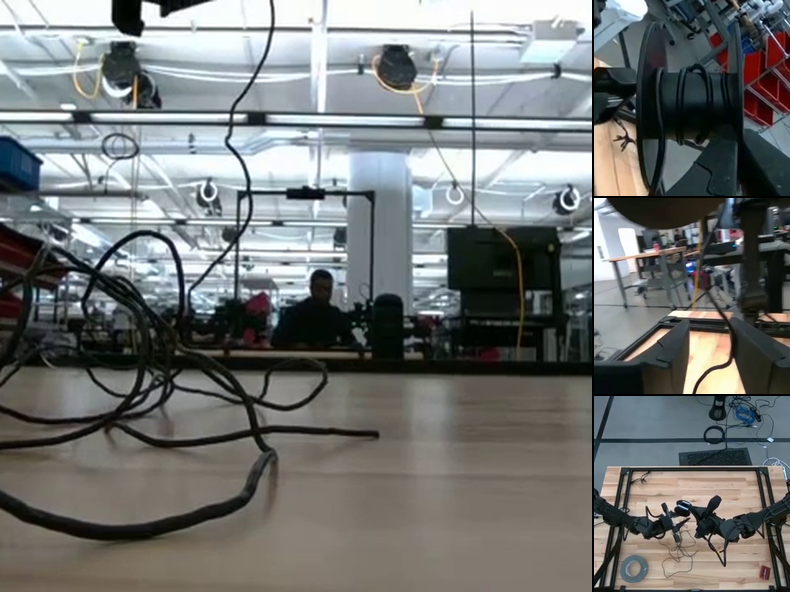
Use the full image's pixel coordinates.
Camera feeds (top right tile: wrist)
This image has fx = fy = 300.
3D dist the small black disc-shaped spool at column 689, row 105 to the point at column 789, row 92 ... 3.71 m
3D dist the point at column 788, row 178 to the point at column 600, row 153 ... 0.58 m
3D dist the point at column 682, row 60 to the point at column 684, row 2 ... 0.72 m
